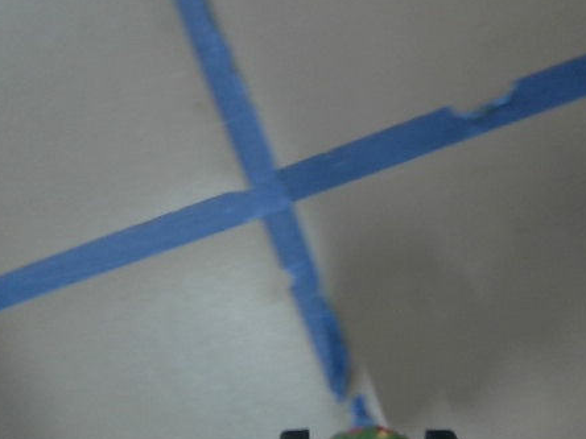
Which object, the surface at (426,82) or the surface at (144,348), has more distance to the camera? The surface at (144,348)
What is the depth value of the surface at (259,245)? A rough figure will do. About 172 mm
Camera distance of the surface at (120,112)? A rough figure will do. About 173 mm
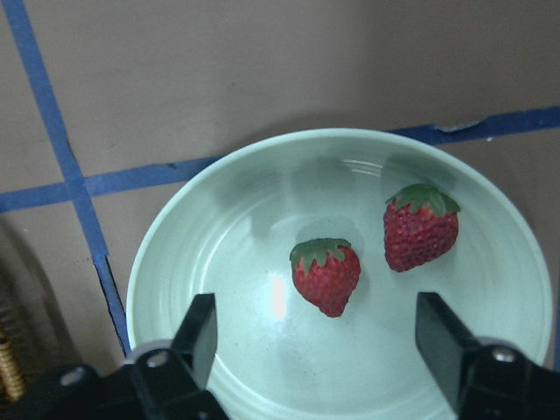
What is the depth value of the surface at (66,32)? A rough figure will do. About 177 mm
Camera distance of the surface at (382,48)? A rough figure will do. About 173 mm
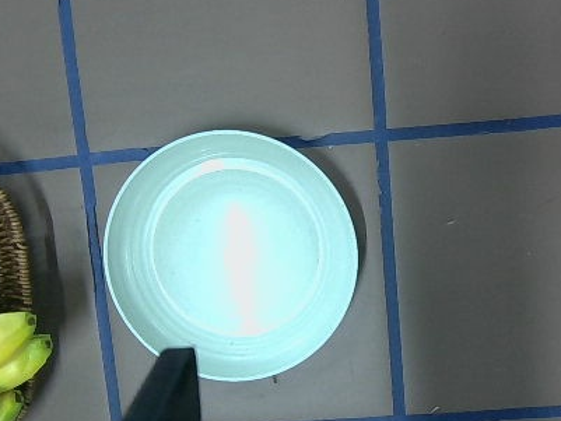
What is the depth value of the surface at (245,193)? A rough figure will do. About 521 mm
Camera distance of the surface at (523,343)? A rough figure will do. About 515 mm
